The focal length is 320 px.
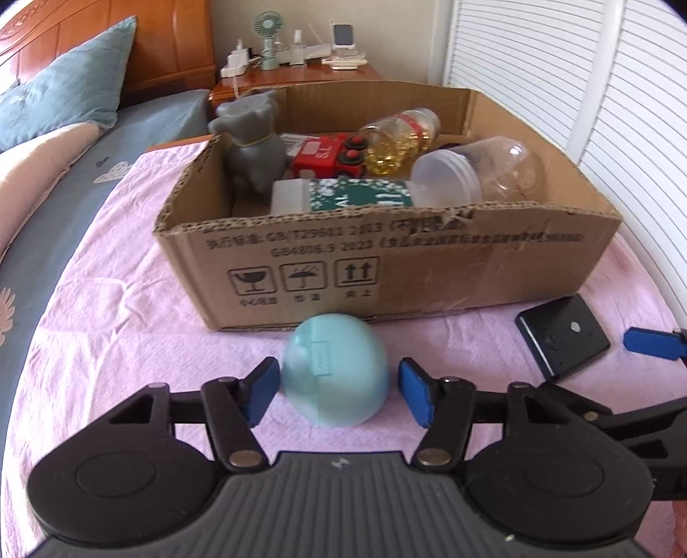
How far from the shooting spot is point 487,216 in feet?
0.408

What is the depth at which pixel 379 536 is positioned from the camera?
0.040m

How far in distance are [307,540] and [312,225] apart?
10.4cm

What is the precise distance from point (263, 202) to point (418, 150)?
135 millimetres

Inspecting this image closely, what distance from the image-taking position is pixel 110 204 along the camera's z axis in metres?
0.265

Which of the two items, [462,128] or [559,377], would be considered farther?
[462,128]

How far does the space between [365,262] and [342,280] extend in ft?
0.050

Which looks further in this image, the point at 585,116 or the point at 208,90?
the point at 208,90

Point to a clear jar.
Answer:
(472, 172)

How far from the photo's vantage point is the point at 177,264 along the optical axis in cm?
12.9

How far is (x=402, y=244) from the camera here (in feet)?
0.439

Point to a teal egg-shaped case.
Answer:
(335, 369)

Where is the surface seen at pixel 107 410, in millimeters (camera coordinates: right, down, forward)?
(-136, 71, 140)

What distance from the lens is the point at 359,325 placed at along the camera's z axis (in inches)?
5.97

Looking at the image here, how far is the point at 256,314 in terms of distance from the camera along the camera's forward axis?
16.3 cm

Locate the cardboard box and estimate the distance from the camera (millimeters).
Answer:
(430, 266), 146 millimeters

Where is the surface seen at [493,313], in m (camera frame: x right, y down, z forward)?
(0.097, 0.016, 0.185)

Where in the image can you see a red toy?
(331, 157)

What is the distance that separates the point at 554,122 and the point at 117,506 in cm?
83.3

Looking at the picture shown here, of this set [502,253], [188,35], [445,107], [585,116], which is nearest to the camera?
[502,253]

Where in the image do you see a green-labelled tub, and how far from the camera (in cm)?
[344, 195], 16.4 cm

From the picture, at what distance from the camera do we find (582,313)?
175 millimetres
